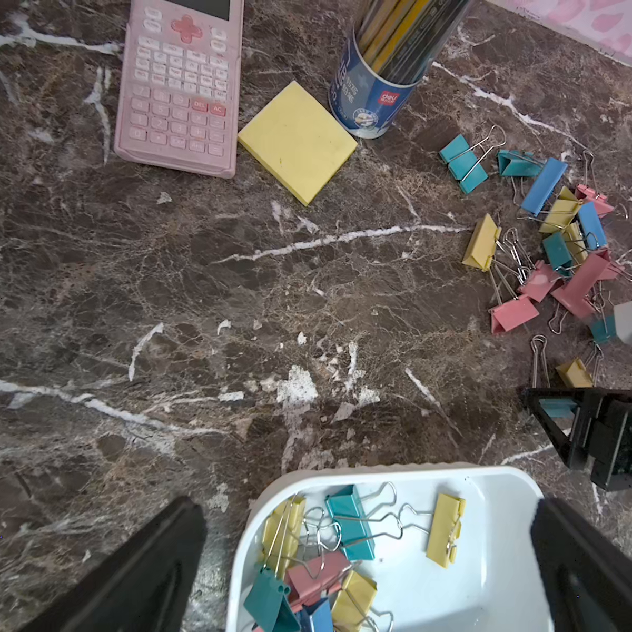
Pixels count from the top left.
Query: From the camera's view, is the claim 'the pink calculator is not right of the teal clip' mistaken?
Result: no
Query: If the arm must approach the teal clip from the side without crossing over the pink calculator in the image, should it come from the right or left?
Result: right
Query: If y coordinates were measured upward from the bottom edge of the photo, which of the teal clip or the pink calculator would have the larger y?
Result: the pink calculator
